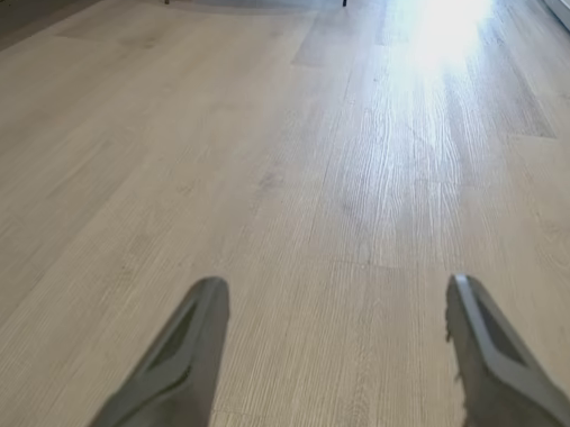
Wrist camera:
> From the camera, how far is the surface at (450, 232)? Reply in plain English.
The surface at (450, 232) sits about 96.1cm away.
> From the camera, how far is the surface at (41, 35)? Reply in plain English.
The surface at (41, 35) sits about 179.6cm away.
> From the camera, how far is the surface at (569, 269)? Reply in plain English.
The surface at (569, 269) sits about 87.5cm away.
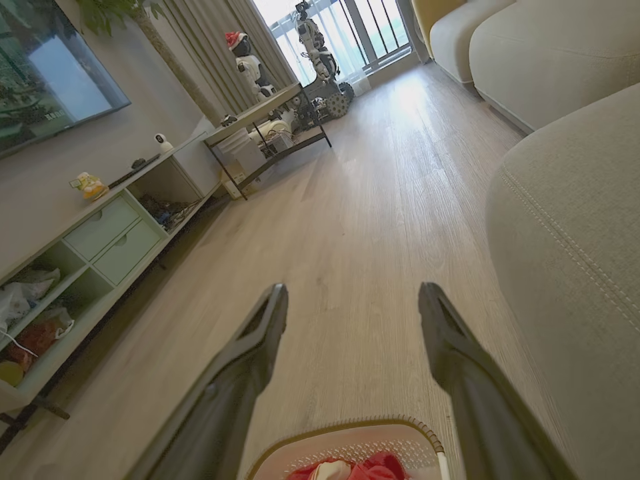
> From the camera, how far is the surface at (320, 245)? Reply in plain English.
The surface at (320, 245) sits about 127.2cm away.
> From the camera, how far is the surface at (317, 291)? Reply in plain English.
The surface at (317, 291) sits about 104.2cm away.
> From the camera, how far is the surface at (383, 153)? Reply in plain English.
The surface at (383, 153) sits about 172.1cm away.
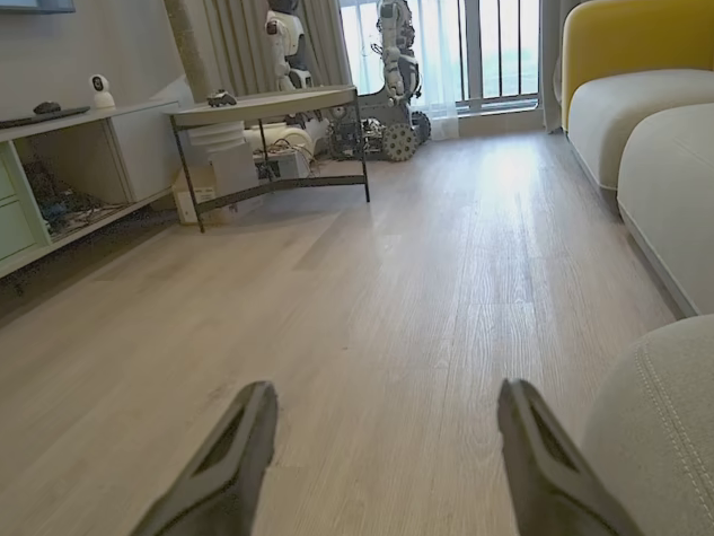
> From the camera, how far is the surface at (388, 249)? Reply in plain English.
The surface at (388, 249) sits about 183.2cm away.
> From the camera, how far is the surface at (503, 9)? Reply in plain English.
The surface at (503, 9) sits about 356.6cm away.
> From the camera, how far is the surface at (664, 220)? Reply in plain English.
The surface at (664, 220) sits about 113.4cm away.
